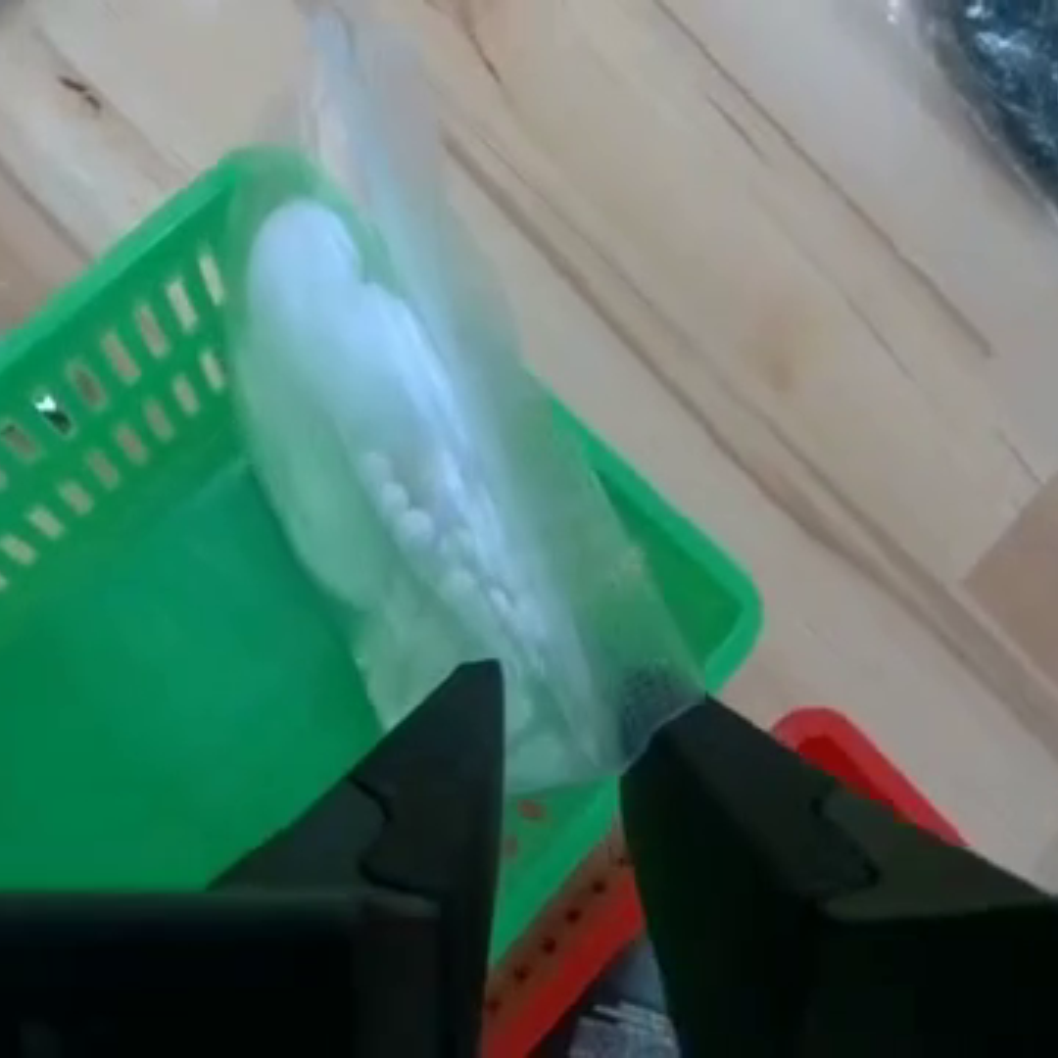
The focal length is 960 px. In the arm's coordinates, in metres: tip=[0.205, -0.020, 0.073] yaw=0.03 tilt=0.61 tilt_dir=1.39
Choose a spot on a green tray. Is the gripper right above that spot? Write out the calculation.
Green tray: at (4, 686)
Spot straight below the gripper: (462, 724)
Gap right in the image ≈ -0.089 m
Gap up in the image ≈ 0.007 m
Image right, in the arm's axes = (cos(yaw), sin(yaw)) = (cos(0.03), sin(0.03)) = (1.000, 0.030)
Image up, in the arm's axes = (-sin(yaw), cos(yaw)) = (-0.030, 1.000)
Move = gap right × image right + gap up × image up = -0.089 × (1.000, 0.030) + 0.007 × (-0.030, 1.000) = (-0.089, 0.004) m
Target = tip + move = (0.205, -0.020) + (-0.089, 0.004) = (0.116, -0.016) m
Distance to move = √((-0.089)² + 0.004²) = 0.089 m
Lined up (within 0.02 m)? 0.089 ≥ 0.02, so no
